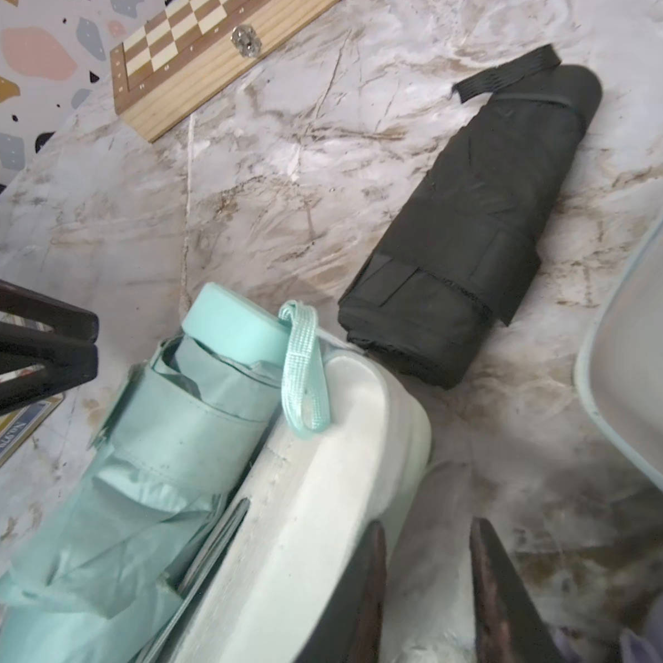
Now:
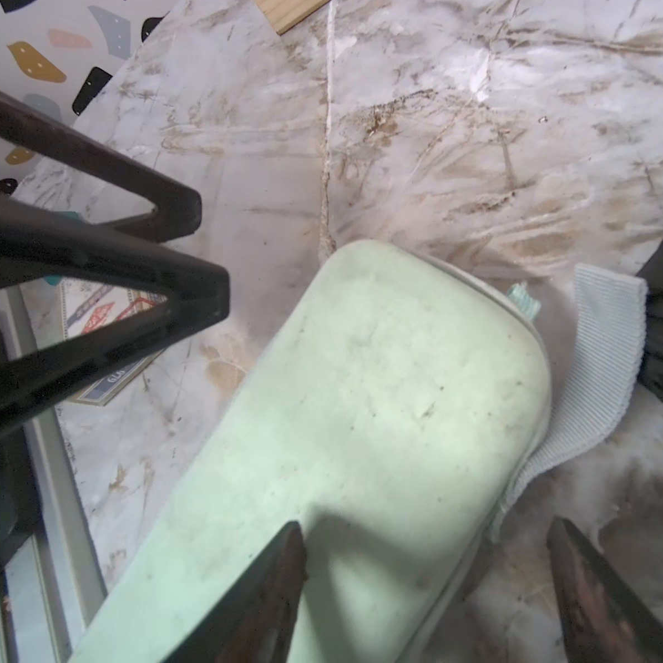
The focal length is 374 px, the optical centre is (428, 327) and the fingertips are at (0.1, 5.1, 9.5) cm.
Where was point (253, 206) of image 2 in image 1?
[128, 281]
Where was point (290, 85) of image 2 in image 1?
[159, 181]
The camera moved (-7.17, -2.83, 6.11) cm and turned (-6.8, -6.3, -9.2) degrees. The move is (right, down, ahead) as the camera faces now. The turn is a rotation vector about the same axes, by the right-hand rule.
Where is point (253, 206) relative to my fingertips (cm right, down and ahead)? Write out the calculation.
In image 1: (128, 281)
Lens distortion: small
With the camera's turn undone = (128, 281) rotated by (6.8, 6.3, 9.2) degrees = (197, 198)
Shift in x = 197 − 253 = -56 px
Pixels from centre = 197 − 428 = -231 px
Depth = (focal length × move right − pixels from centre × move ahead) / shift = (374 × (-7.17) − (-231) × 6.11) / (-56) = (-2681.58 − (-1411.41)) / (-56) = -1270.17 / (-56) = 22.7 cm
Right of the camera ≈ -10.6 cm
Down from the camera ≈ -6.9 cm
Offset = (right, down, depth) − fingertips = (-10.6, -6.9, 22.7) − (0.1, 5.1, 9.5) = (-10.7, -12.0, 13.2) cm
Would closing now pinch that exact spot? no
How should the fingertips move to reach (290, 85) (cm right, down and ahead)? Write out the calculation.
In image 1: (159, 181)
Lens distortion: small
With the camera's turn undone = (159, 181) rotated by (6.8, 6.3, 9.2) degrees = (232, 101)
Shift in x = 232 − 290 = -58 px
Pixels from centre = 232 − 428 = -196 px
Depth = (focal length × move right − pixels from centre × move ahead) / shift = (374 × (-7.17) − (-196) × 6.11) / (-58) = (-2681.58 − (-1197.56)) / (-58) = -1484.02 / (-58) = 25.6 cm
Right of the camera ≈ -9.4 cm
Down from the camera ≈ -15.5 cm
Offset = (right, down, depth) − fingertips = (-9.4, -15.5, 25.6) − (0.1, 5.1, 9.5) = (-9.5, -20.6, 16.1) cm
Would closing now pinch that exact spot? no
